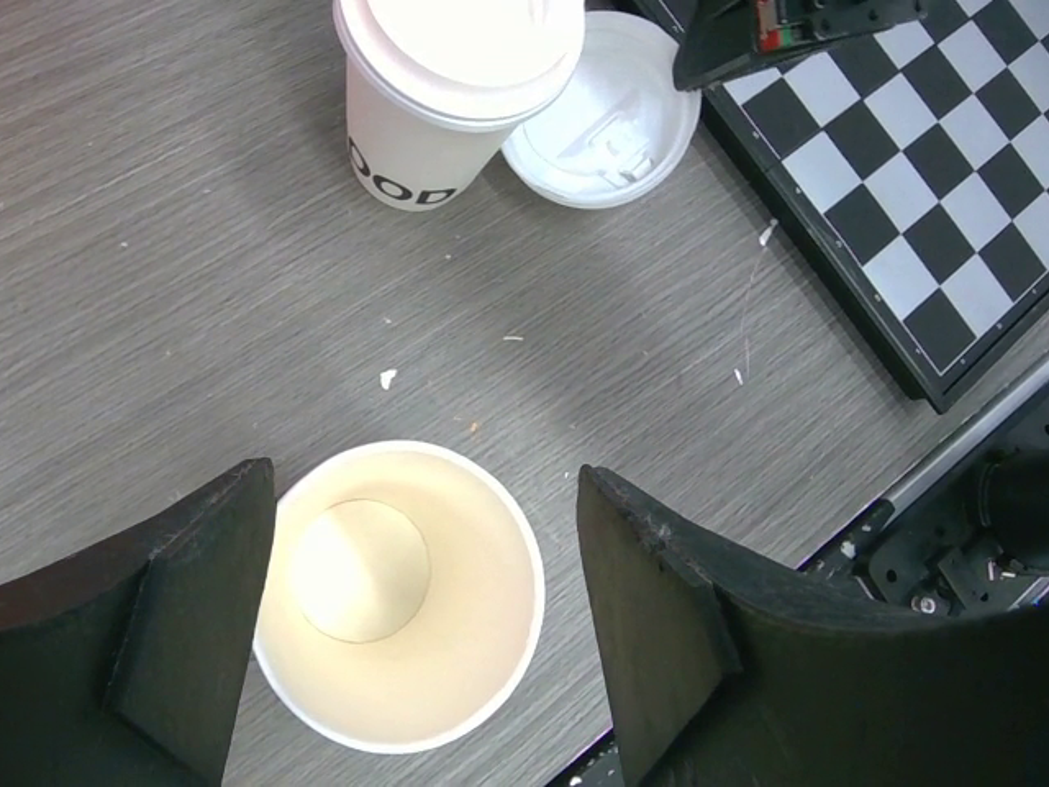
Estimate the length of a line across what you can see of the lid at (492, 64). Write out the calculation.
Physical size ~ 7.6 cm
Edges: (358, 64), (574, 64)
Size in the image = 574 - 358 = 216 px
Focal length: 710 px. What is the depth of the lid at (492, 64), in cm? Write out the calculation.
Depth = focal length * physical size / size in the image = 710 * 7.6 / 216 = 25.0 cm
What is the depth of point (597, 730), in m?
0.32
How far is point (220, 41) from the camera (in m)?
0.34
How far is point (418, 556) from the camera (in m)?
0.30
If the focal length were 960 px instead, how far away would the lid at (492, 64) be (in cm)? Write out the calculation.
Depth = focal length * physical size / size in the image = 960 * 7.6 / 216 = 33.8 cm
